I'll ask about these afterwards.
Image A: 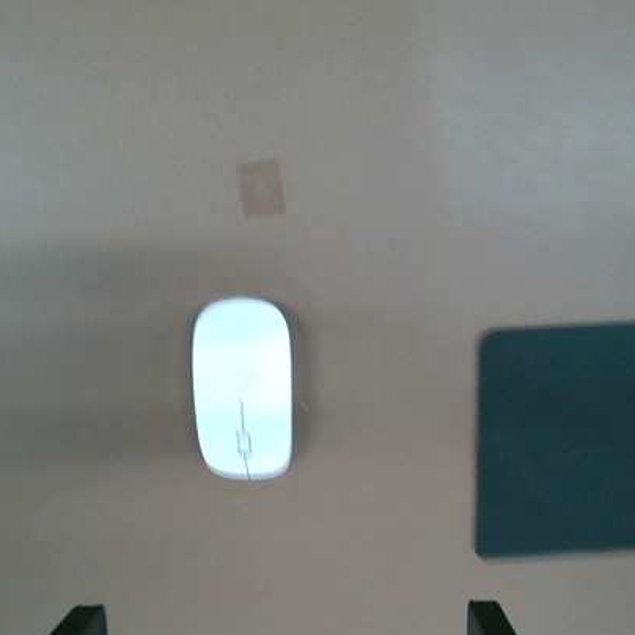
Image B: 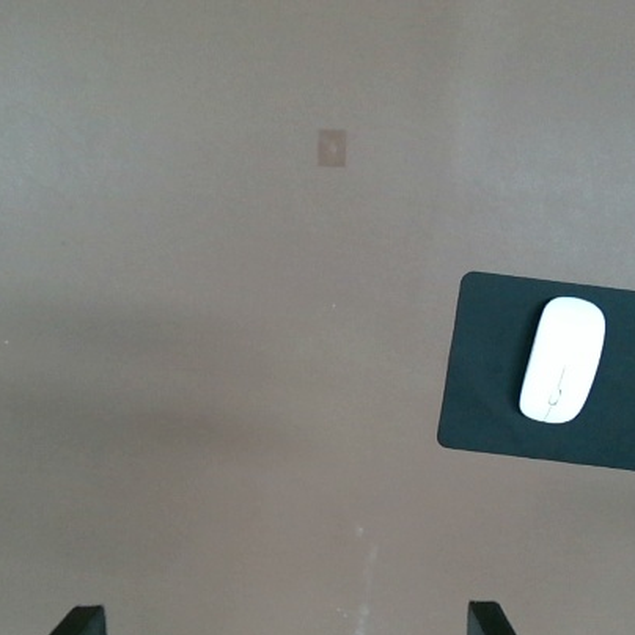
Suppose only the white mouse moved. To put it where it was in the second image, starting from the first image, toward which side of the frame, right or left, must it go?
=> right
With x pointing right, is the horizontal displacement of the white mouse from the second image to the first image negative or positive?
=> negative
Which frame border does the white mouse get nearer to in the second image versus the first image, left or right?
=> right
